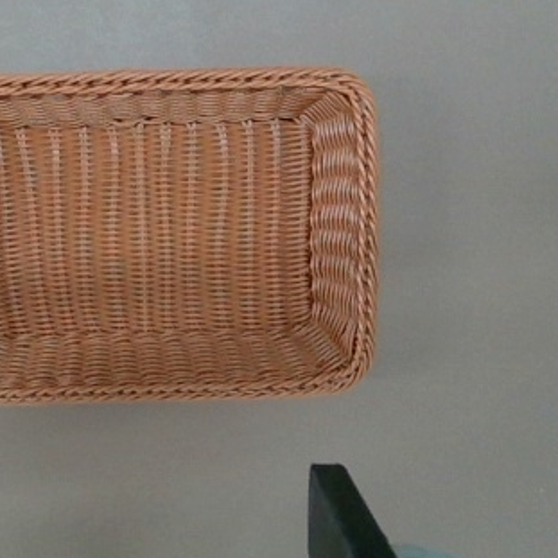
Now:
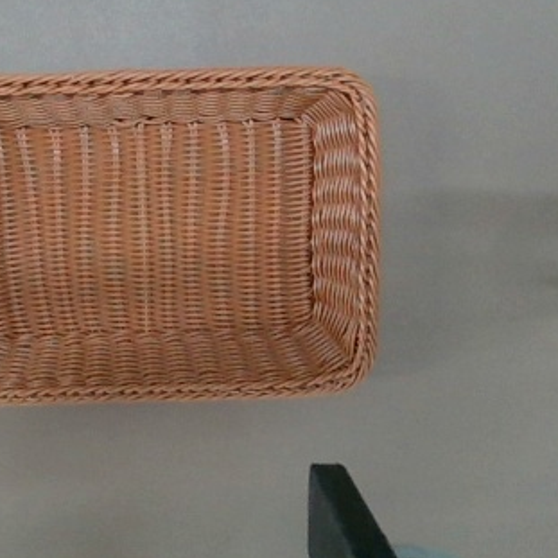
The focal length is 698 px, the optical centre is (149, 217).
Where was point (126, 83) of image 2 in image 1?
[125, 83]
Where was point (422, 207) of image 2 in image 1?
[421, 207]
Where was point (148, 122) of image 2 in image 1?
[147, 123]
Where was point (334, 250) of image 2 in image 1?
[333, 250]
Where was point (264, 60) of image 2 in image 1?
[264, 60]
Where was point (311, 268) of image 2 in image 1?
[310, 268]
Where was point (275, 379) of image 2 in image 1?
[274, 379]
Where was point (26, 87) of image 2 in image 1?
[25, 87]
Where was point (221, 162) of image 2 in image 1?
[220, 162]
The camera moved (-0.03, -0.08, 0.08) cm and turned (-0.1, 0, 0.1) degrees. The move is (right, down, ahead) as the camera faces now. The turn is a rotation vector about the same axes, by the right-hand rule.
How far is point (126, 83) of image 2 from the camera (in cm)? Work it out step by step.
Same point in image 1: (125, 83)
Lens distortion: small
Without the rotation = (125, 83) rotated by (0.1, 0, -0.1) degrees = (125, 82)
Parallax in x = 125 - 126 = -1 px, too small to triangulate
Depth ≈ 49.1 cm
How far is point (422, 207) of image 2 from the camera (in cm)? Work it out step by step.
Same point in image 1: (421, 207)
Lens distortion: small
Without the rotation = (421, 207) rotated by (0.1, 0, -0.1) degrees = (421, 205)
Parallax in y = 205 - 207 = -2 px, too small to triangulate
Depth ≈ 56.8 cm
